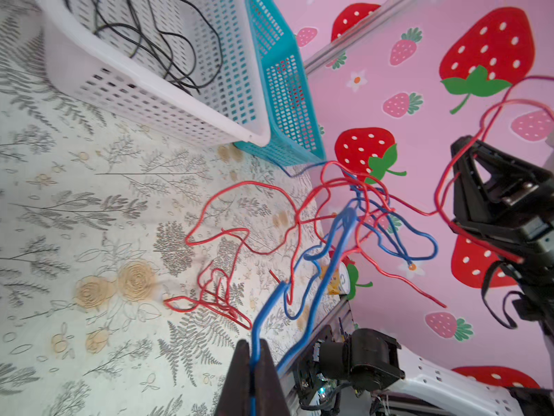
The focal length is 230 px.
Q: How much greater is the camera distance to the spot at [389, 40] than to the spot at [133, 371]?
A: approximately 54.1 centimetres
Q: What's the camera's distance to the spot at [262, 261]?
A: approximately 42.4 centimetres
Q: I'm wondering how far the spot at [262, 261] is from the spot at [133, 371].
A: approximately 25.4 centimetres
